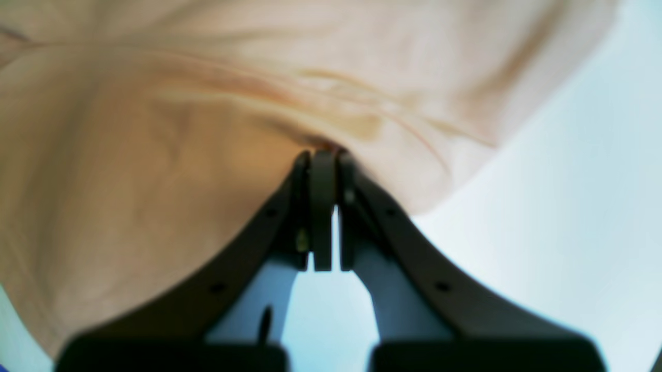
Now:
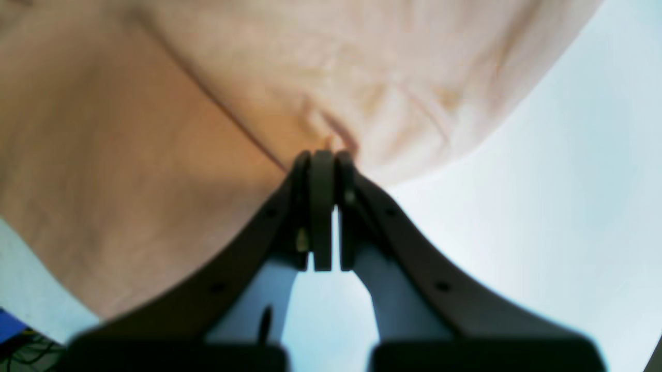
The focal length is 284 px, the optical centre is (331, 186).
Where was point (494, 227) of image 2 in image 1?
[481, 271]
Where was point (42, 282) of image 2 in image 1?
[25, 346]
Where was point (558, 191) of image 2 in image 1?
[546, 231]
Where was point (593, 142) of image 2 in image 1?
[579, 179]
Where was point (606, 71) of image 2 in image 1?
[587, 107]
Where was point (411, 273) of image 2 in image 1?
on the gripper
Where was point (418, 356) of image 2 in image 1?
on the gripper
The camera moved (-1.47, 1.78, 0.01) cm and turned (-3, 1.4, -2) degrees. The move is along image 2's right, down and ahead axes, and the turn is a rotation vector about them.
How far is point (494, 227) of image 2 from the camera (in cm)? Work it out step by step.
Match in image 1: (481, 271)
Lens distortion: small
With the camera's turn undone = (481, 271) rotated by (3, -1.4, 2) degrees = (467, 259)
Parallax in y = 259 − 227 = 32 px
Pixels from centre = 259 − 186 = 73 px
Depth = (focal length × move down − pixels from centre × move ahead) ÷ parallax = (284 × 1.78 − 73 × 0.01) ÷ 32 = (505.52 − 0.73) ÷ 32 = 504.79 ÷ 32 = 15.8 cm
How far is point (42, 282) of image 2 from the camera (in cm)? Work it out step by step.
Match in image 1: (25, 346)
Lens distortion: too large to triangulate
Depth by eye ≈ 12.7 cm
